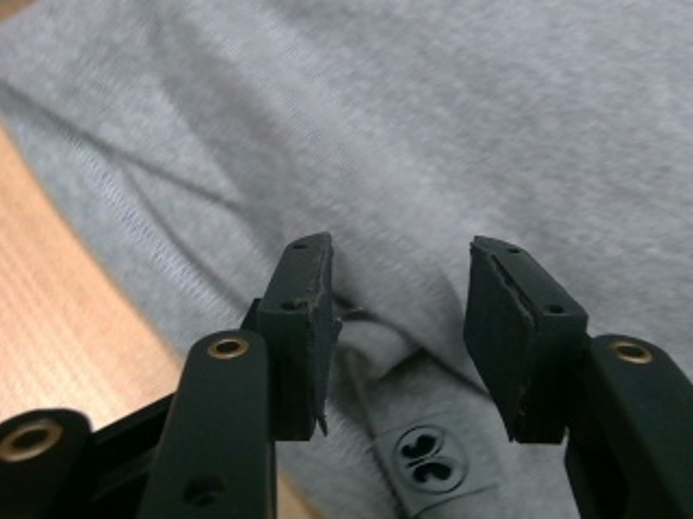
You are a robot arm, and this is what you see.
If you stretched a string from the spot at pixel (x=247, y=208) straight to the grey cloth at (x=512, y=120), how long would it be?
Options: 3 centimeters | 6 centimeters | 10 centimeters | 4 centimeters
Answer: 10 centimeters
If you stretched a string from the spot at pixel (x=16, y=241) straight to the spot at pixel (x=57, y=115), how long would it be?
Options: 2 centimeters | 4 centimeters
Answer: 4 centimeters
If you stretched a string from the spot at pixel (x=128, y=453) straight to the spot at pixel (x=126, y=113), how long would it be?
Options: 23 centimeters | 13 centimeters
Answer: 13 centimeters
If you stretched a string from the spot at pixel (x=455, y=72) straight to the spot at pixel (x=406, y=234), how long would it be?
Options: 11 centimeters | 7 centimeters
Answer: 7 centimeters
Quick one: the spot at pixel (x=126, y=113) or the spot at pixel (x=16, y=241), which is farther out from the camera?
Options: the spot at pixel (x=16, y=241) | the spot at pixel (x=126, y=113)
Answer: the spot at pixel (x=126, y=113)
